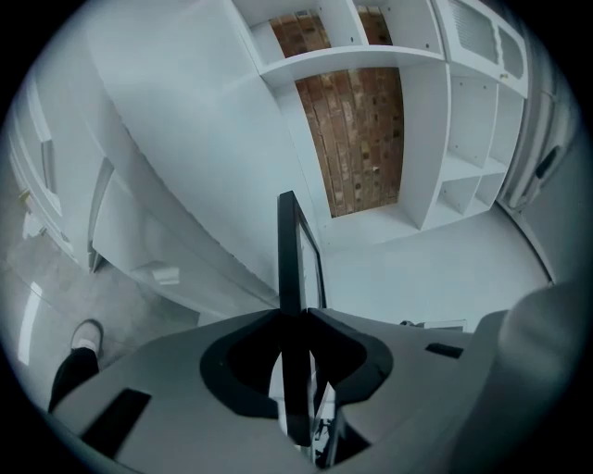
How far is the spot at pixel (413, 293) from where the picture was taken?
495 mm or so.
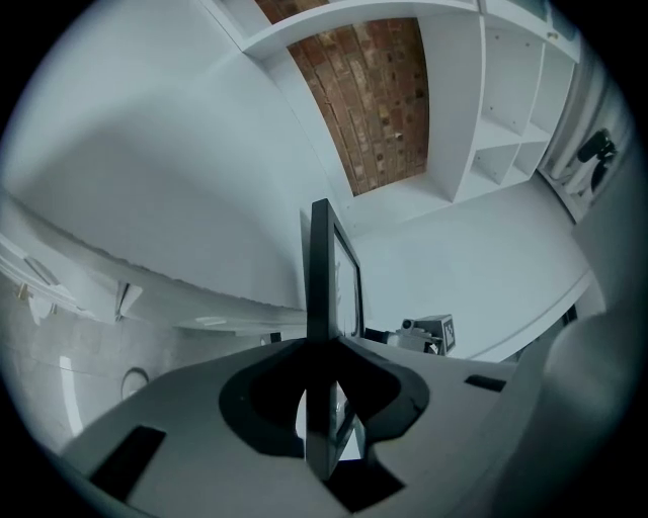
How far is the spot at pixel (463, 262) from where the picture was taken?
725 mm or so.
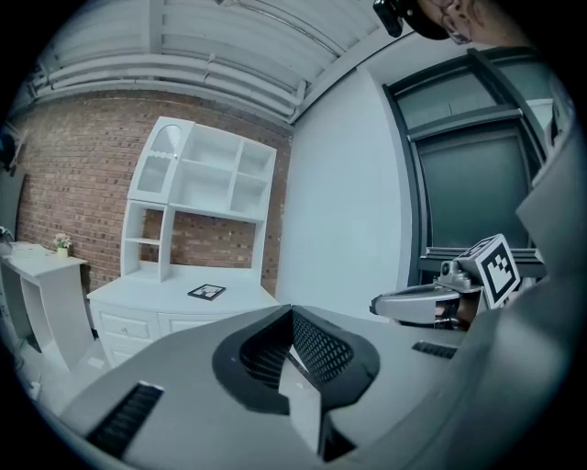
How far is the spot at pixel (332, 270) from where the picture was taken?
868 mm or so.
